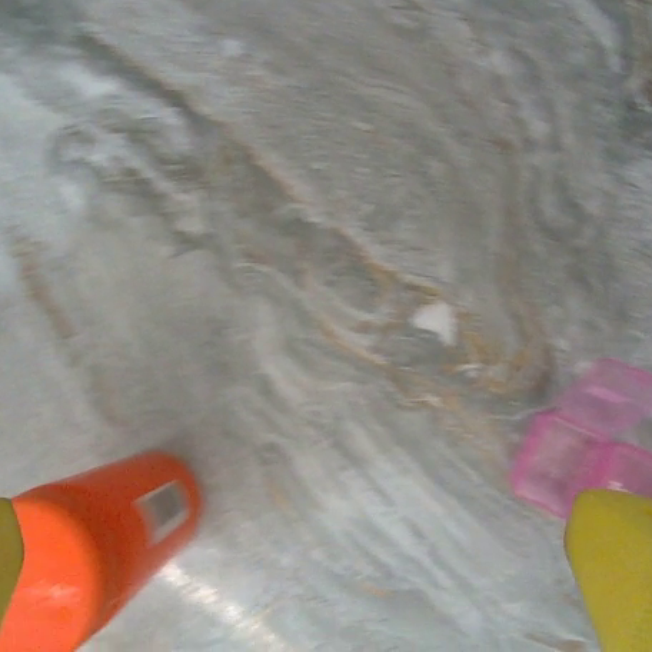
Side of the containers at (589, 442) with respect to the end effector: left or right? Right
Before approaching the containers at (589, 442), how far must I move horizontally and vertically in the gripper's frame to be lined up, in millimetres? Right by 129 mm and down by 82 mm
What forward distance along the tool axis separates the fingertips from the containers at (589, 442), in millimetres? 122 mm
